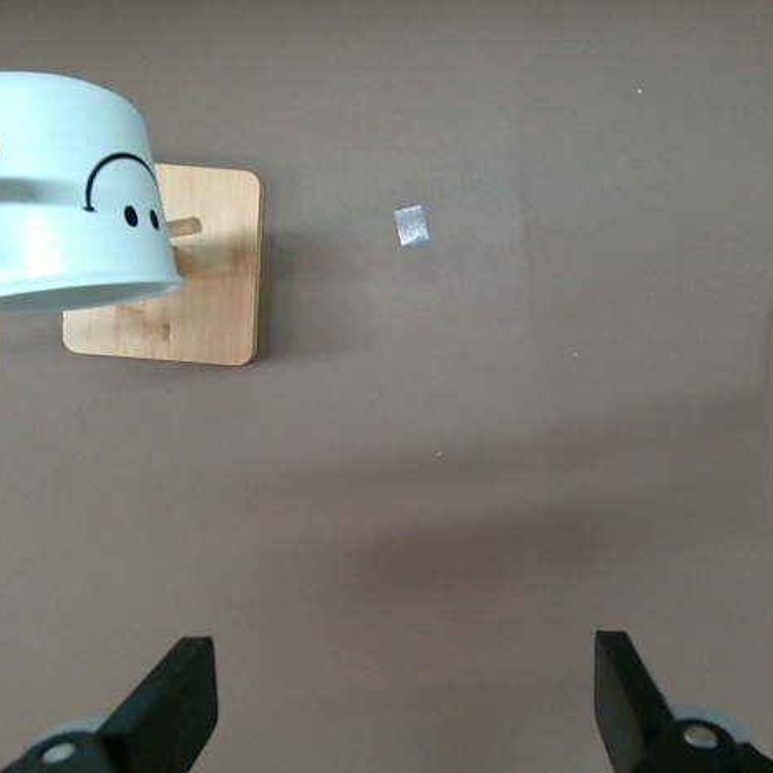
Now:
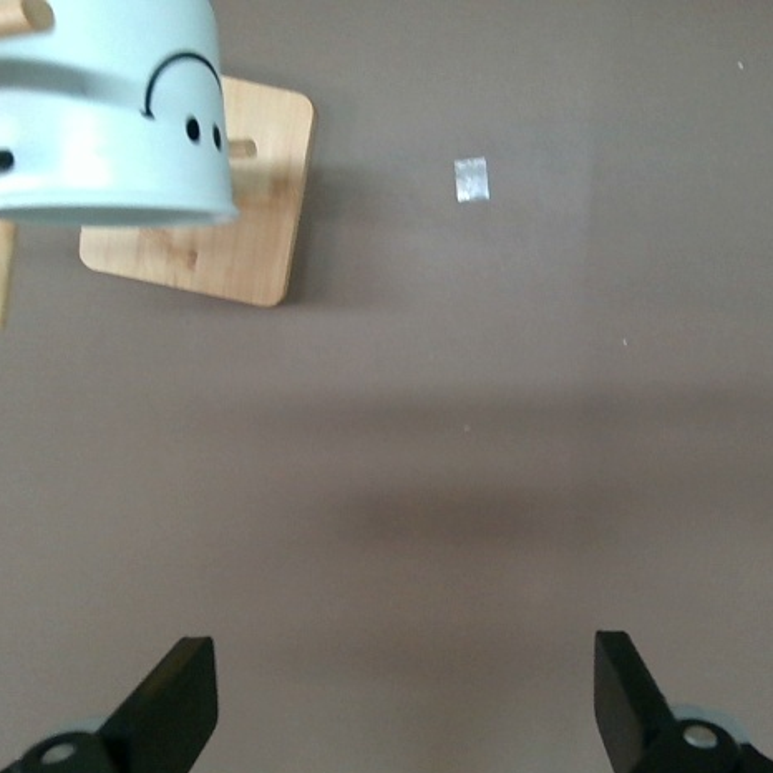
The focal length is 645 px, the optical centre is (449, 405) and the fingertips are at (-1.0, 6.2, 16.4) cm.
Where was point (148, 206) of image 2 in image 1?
[98, 285]
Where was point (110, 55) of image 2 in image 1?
[51, 165]
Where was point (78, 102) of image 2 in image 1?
[29, 206]
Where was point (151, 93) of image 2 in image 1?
[90, 191]
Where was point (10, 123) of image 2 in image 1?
out of view
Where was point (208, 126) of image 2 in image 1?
[144, 211]
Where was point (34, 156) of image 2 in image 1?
out of view
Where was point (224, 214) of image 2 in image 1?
[172, 284]
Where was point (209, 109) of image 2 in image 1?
[144, 197]
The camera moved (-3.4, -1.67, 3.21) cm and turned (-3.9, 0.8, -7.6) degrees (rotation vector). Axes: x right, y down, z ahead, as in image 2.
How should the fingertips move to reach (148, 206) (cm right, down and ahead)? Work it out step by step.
Same point in image 1: (98, 285)
Lens distortion: small
With the camera's turn undone = (98, 285) rotated by (3.9, -0.8, 7.6) degrees = (102, 190)
Parallax in x = 102 - 148 = -46 px
Pixels from centre = 102 - 449 = -347 px
Depth = (focal length · move right - pixels from centre · move ahead) / parallax = (645 · (-3.4) - (-347) · 3.21) / (-46) = (-2193 - (-1113.87)) / (-46) = -1079.13 / (-46) = 23.5 cm
Right of the camera = (x - centre x) · depth / focal length = (148 - 449) · 23.5 / 645 = -11.0 cm
Down from the camera = (y - centre y) · depth / focal length = (206 - 405) · 23.5 / 645 = -7.3 cm
Offset = (right, down, depth) - fingertips = (-11.0, -7.3, 23.5) - (-1.0, 6.2, 16.4) = (-10.0, -13.5, 7.1) cm
Between the fingers? no
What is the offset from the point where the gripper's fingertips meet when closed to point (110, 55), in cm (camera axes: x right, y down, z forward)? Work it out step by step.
Same point in image 1: (51, 165)
Lens distortion: small
With the camera's turn undone = (51, 165) rotated by (3.9, -0.8, 7.6) degrees = (65, 57)
Parallax in x = 65 - 110 = -45 px
Pixels from centre = 65 - 449 = -384 px
Depth = (focal length · move right - pixels from centre · move ahead) / parallax = (645 · (-3.4) - (-384) · 3.21) / (-45) = (-2193 - (-1232.64)) / (-45) = -960.36 / (-45) = 21.3 cm
Right of the camera ≈ -11.4 cm
Down from the camera ≈ -11.7 cm
Offset = (right, down, depth) - fingertips = (-11.4, -11.7, 21.3) - (-1.0, 6.2, 16.4) = (-10.4, -17.9, 4.9) cm
Between the fingers? no
